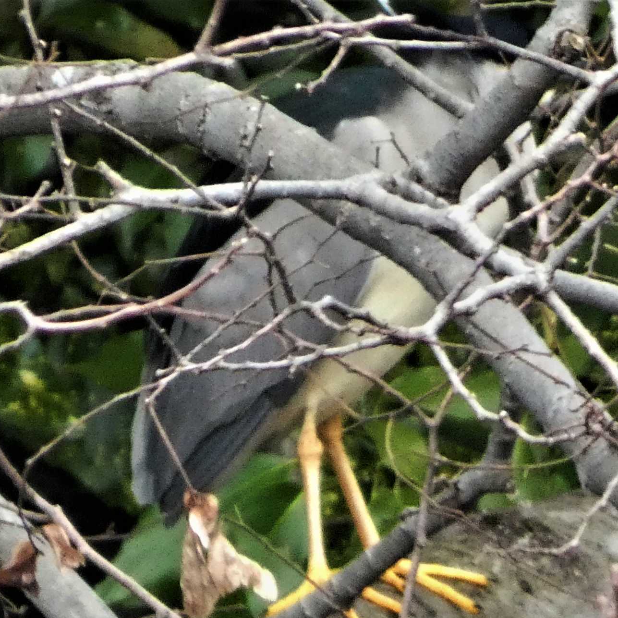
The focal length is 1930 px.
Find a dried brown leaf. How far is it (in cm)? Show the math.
Pixel: (214, 562)
Endpoints: (187, 493), (228, 593)
Span in pixels = sqrt((228 - 187)^2 + (593 - 493)^2) = 108 px
Real span ≈ 6.2 cm
Distance from the camera = focal length * real span / span in pixels = 1930 * 6.2 / 108 = 110.8 cm
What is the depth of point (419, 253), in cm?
129.4
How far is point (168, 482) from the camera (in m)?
1.565
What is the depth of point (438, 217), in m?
1.074
